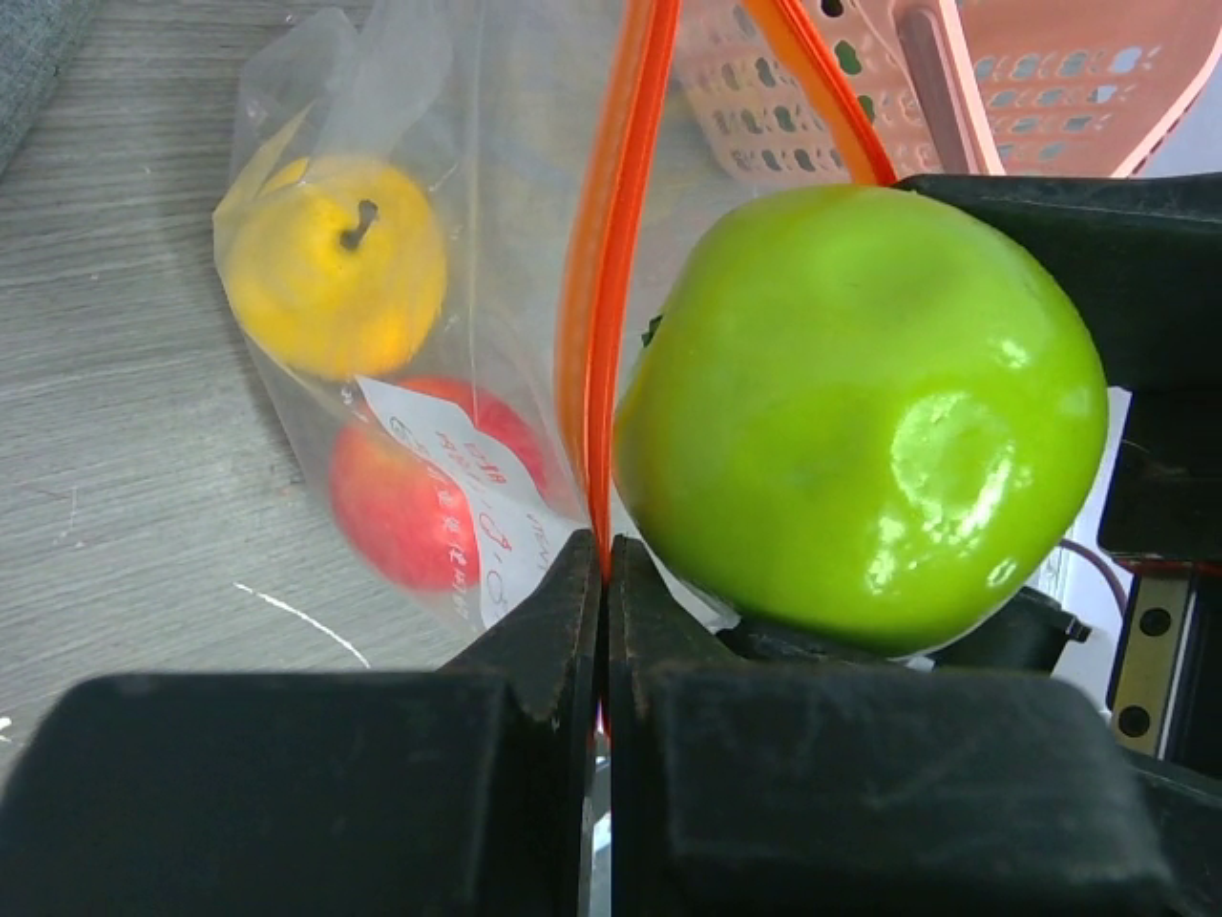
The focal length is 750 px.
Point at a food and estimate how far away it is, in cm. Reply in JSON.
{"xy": [863, 415], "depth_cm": 10.8}
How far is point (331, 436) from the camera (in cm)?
31.6
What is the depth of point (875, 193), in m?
0.121
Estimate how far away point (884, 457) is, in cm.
10.7
